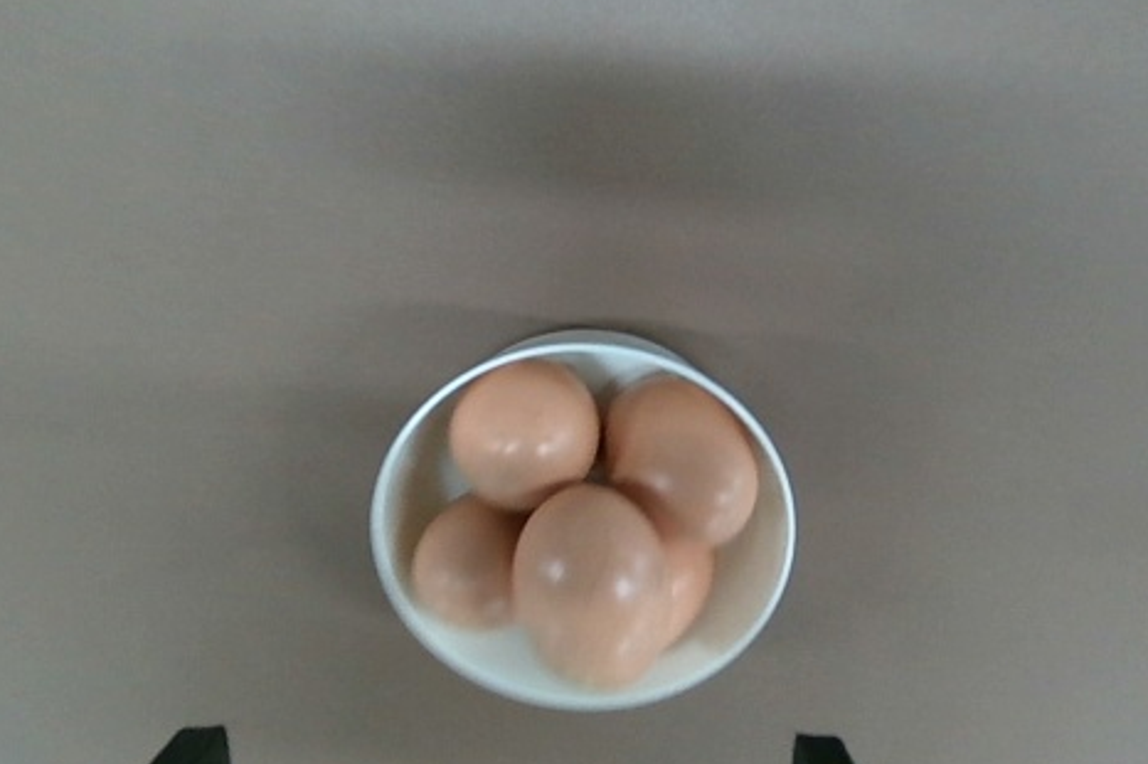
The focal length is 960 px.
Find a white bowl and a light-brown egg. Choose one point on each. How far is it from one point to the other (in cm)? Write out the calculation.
White bowl: at (420, 479), depth ~ 28.1 cm
Light-brown egg: at (678, 452), depth ~ 25.8 cm
Gap in the image plane ~ 7.4 cm
Depth gap = 28.1 - 25.8 = 2.3 cm
Distance = sqrt(gap in the image plane**2 + depth gap**2) = sqrt(7.4**2 + 2.3**2) = 7.7 cm
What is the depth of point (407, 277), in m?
0.287
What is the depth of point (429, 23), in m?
0.258
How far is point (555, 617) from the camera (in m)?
0.252
